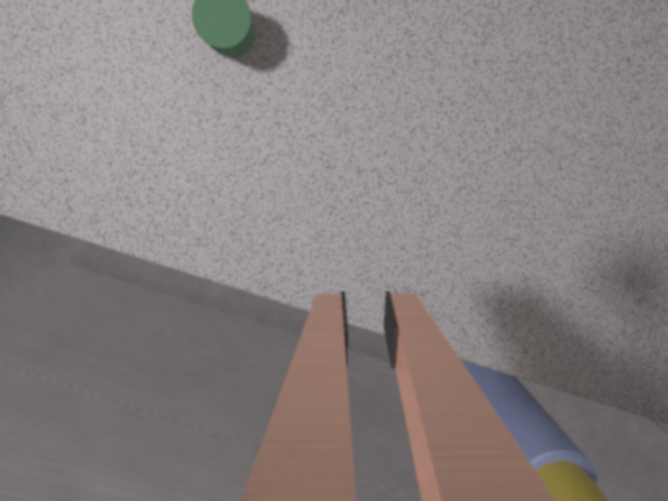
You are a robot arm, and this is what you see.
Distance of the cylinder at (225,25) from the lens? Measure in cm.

34.4 cm

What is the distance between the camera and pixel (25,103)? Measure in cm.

40.2 cm

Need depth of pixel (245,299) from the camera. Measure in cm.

119.7 cm

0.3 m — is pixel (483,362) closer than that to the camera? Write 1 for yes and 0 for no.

0

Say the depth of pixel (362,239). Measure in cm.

45.5 cm

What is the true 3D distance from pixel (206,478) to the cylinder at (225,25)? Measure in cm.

56.0 cm

